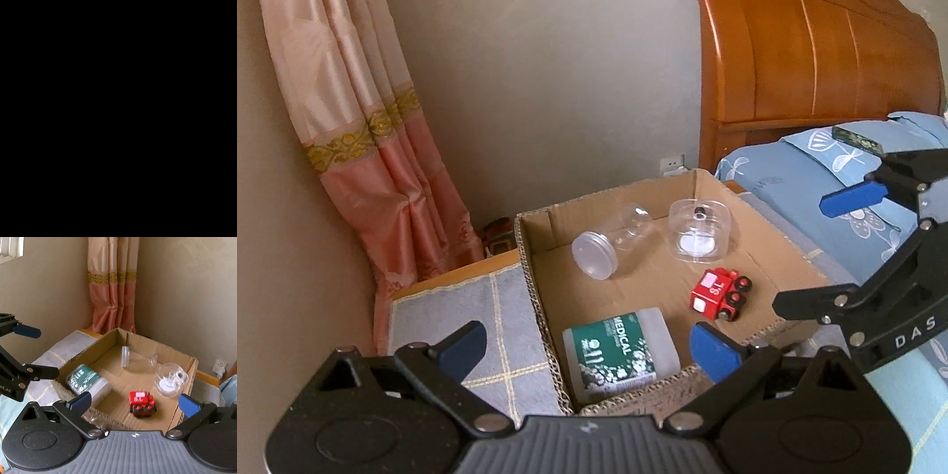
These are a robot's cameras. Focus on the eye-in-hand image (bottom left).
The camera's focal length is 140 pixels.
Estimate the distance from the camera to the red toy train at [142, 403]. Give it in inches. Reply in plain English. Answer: Its depth is about 10.2 inches.
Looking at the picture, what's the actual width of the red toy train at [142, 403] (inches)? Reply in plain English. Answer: Somewhere near 2.0 inches.
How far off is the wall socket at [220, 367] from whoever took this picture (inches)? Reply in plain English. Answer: The wall socket at [220, 367] sits about 31.7 inches away.
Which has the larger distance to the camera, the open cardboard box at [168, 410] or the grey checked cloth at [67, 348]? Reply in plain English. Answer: It's the grey checked cloth.
